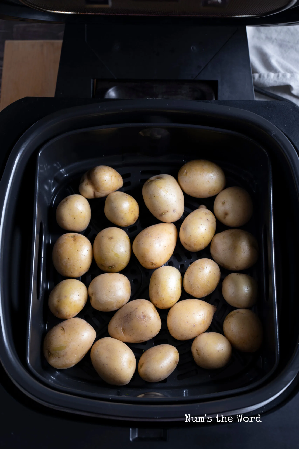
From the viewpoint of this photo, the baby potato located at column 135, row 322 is 49.6 centimetres away.
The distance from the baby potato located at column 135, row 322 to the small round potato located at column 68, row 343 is 6.7 centimetres.
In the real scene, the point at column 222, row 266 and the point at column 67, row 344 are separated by 17.4 centimetres, point to point.
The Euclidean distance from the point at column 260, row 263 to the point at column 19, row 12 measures 35.5 centimetres.
